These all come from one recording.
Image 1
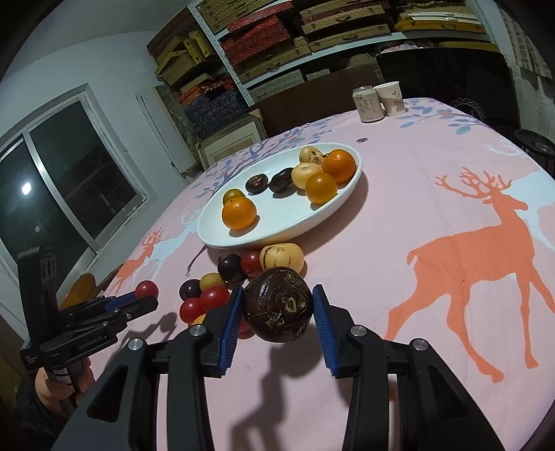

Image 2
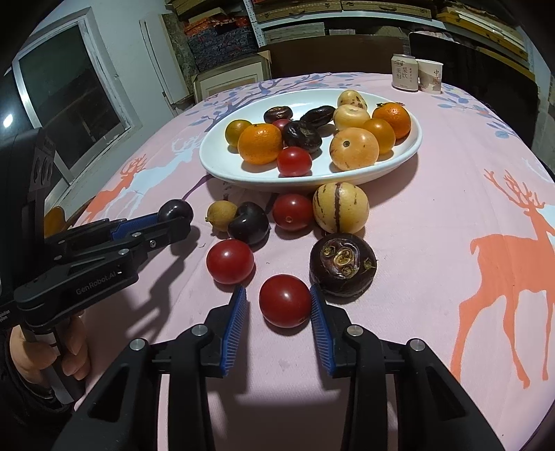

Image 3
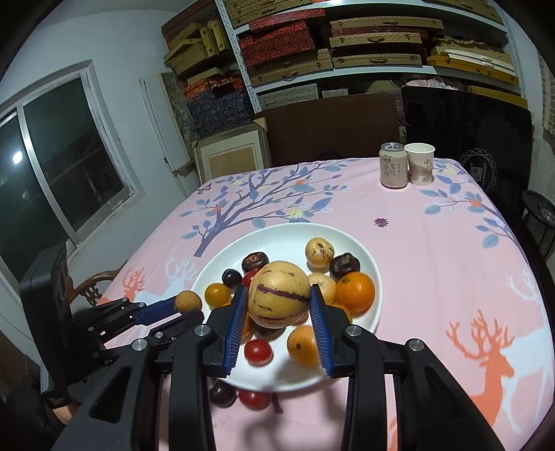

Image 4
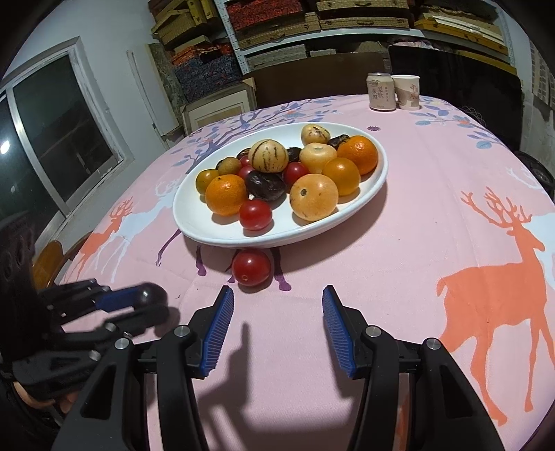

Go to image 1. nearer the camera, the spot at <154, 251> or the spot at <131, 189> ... the spot at <154, 251>
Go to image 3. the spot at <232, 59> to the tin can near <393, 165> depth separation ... 35.9 inches
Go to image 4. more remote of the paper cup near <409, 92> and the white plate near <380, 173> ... the paper cup
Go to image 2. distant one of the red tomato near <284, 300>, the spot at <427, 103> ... the spot at <427, 103>
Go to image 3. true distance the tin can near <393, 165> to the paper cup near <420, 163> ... 2.5 inches
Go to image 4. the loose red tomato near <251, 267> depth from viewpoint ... 6.1 inches
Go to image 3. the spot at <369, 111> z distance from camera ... 39.3 inches
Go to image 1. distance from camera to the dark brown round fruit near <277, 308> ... 4.1 inches
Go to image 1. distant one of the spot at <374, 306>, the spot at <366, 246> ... the spot at <366, 246>
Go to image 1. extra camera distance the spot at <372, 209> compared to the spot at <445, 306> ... 4.3 inches
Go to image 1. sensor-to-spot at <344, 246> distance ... 7.8 inches
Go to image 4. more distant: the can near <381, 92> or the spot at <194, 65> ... the spot at <194, 65>
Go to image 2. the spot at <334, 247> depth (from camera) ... 4.8 inches
